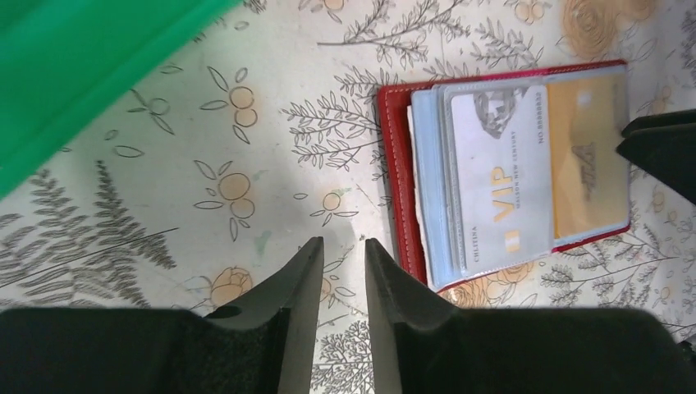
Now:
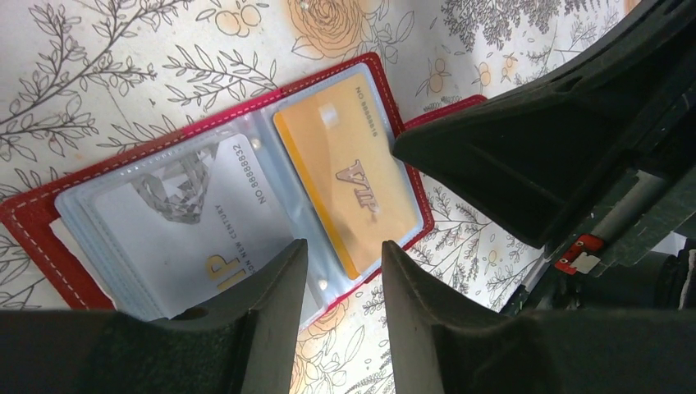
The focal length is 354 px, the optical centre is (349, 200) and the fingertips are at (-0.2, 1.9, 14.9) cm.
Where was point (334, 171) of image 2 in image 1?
[571, 144]
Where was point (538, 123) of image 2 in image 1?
out of view
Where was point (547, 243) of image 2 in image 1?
out of view
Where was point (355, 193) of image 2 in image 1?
[582, 169]
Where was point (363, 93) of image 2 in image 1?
[617, 90]
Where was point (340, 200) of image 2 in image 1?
[567, 169]
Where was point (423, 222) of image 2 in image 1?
[628, 221]
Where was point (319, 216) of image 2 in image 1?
[551, 173]
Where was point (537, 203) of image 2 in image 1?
out of view
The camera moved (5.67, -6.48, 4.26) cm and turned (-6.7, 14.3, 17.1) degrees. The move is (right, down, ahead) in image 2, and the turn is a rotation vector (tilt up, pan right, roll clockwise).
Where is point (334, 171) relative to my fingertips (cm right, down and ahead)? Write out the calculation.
In image 1: (571, 144)
Lens distortion: small
Corrected for the turn = (571, 144) rotated by (6.7, -14.3, -17.1) degrees = (440, 63)
Shift in y = 63 - 171 = -108 px
Pixels from centre = 63 - 200 = -137 px
Depth = (focal length * move down - pixels from centre * move ahead) / shift = (354 * (-6.48) - (-137) * 4.26) / (-108) = (-2293.92 - (-583.62)) / (-108) = -1710.3 / (-108) = 15.8 cm
Right of the camera = (x - centre x) * depth / focal length = (334 - 349) * 15.8 / 354 = -0.7 cm
Down from the camera = (y - centre y) * depth / focal length = (171 - 200) * 15.8 / 354 = -1.3 cm
Offset = (right, down, depth) - fingertips = (-0.7, -1.3, 15.8) - (-0.2, 1.9, 14.9) = (-0.5, -3.2, 0.9) cm
Would closing now pinch that exact spot? no
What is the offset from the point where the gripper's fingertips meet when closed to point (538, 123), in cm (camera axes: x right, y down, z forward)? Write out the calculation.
In image 1: out of view, so can't triangulate
Depth by eye ≈ 13.6 cm
Right of the camera = (x - centre x) * depth / focal length = (538 - 349) * 13.6 / 354 = 7.3 cm
Down from the camera = (y - centre y) * depth / focal length = (123 - 200) * 13.6 / 354 = -3.0 cm
Offset = (right, down, depth) - fingertips = (7.3, -3.0, 13.6) - (-0.2, 1.9, 14.9) = (7.5, -4.9, -1.3) cm
Would closing now pinch that exact spot? no
